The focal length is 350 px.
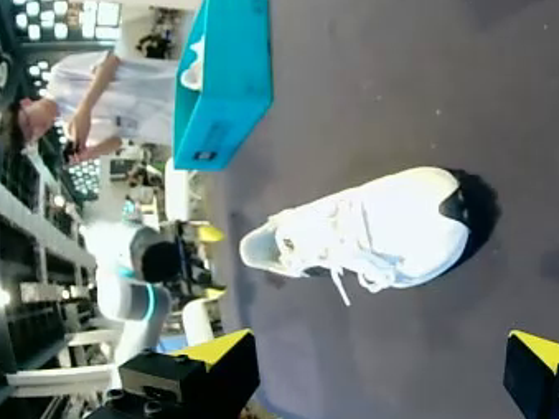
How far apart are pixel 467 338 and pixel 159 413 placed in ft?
0.96

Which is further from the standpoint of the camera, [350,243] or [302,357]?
[302,357]

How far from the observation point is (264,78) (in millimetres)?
634

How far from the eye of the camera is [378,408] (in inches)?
15.58

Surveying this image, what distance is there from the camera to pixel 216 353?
0.10 meters

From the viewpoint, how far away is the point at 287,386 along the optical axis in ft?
2.17

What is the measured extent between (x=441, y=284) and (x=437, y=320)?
3.9cm

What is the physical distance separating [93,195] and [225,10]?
7.99 metres

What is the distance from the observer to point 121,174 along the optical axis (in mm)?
7710

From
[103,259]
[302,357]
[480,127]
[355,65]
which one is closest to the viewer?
[480,127]

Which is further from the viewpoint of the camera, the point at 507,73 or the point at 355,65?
the point at 355,65

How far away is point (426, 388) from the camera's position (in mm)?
318

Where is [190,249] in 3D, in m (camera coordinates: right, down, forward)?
(-0.160, 0.069, 0.598)

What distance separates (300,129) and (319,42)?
140 millimetres

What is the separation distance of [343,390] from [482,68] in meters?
0.47

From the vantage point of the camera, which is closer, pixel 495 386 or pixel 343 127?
pixel 495 386

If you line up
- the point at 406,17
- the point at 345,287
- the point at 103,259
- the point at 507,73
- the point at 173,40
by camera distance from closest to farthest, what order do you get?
the point at 507,73
the point at 406,17
the point at 345,287
the point at 103,259
the point at 173,40

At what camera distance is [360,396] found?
0.43 meters

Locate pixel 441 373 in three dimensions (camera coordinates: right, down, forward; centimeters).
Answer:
(15.5, 17.1, 29.8)

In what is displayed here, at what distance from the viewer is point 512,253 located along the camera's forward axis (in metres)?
0.23

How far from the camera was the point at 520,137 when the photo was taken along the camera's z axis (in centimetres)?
21.6

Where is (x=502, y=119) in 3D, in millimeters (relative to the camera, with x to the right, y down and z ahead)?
(175, -75, 230)

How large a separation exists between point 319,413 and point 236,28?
74.6cm
